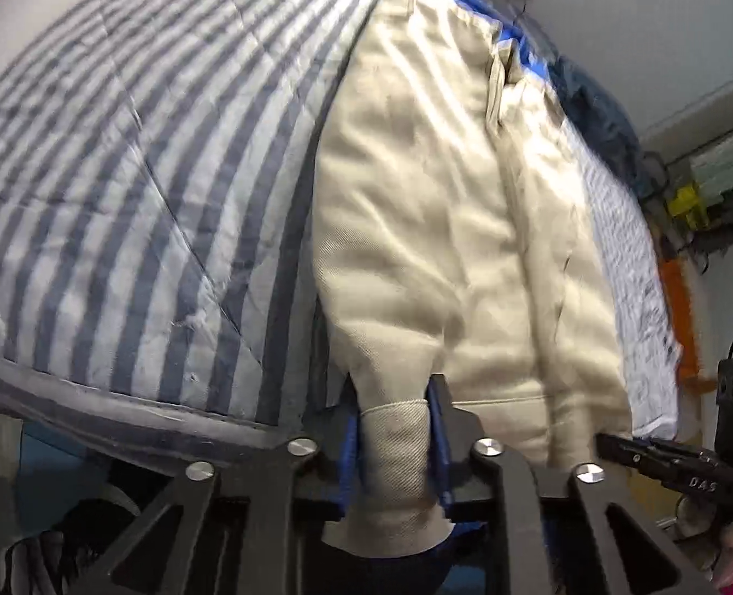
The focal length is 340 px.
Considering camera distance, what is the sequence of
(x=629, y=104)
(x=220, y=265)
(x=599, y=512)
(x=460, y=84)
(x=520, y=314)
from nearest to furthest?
1. (x=599, y=512)
2. (x=220, y=265)
3. (x=520, y=314)
4. (x=460, y=84)
5. (x=629, y=104)

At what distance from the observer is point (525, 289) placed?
216 mm

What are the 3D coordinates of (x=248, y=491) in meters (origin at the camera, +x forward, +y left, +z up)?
(0.064, 0.027, -0.043)

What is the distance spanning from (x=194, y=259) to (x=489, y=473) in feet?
0.454

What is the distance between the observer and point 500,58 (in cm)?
30.1

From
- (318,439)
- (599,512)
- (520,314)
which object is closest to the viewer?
(599,512)

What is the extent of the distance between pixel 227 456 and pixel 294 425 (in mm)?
33

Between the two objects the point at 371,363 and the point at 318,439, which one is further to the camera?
the point at 371,363

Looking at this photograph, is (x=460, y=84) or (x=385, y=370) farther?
(x=460, y=84)

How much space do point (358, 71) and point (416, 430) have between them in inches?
8.51

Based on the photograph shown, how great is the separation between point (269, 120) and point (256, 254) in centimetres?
8.8

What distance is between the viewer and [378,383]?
0.349 ft

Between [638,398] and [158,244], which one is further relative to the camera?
[638,398]

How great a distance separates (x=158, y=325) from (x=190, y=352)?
0.018 m

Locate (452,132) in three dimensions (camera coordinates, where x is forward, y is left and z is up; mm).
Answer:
(227, -63, 124)

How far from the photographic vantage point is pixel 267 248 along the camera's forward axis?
0.155m

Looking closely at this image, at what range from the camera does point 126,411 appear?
0.346ft

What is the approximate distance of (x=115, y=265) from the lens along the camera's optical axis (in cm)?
11.7

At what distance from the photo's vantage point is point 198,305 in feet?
0.433

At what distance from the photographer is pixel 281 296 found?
15.1 centimetres

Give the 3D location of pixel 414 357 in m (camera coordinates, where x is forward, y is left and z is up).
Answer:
(0.116, -0.017, -0.021)

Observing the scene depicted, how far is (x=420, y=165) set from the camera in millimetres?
185

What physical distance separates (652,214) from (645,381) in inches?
90.85
